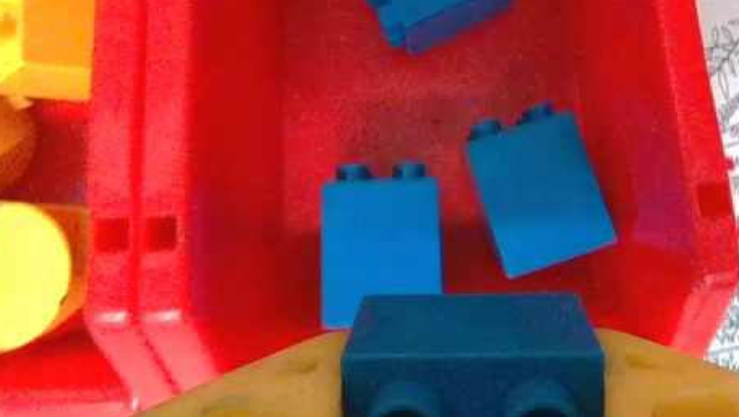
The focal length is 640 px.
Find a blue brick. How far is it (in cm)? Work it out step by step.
Position in the image: (474, 393)
Edge pixels: (342, 404), (603, 404)
Span in pixels = 603 − 342 = 261 px
True span ≈ 3.0 cm
Depth = focal length × true span ÷ span in pixels = 640 × 3.0 ÷ 261 = 7.4 cm
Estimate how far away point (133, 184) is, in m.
0.127
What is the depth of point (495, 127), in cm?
18.1
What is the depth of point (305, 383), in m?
0.074
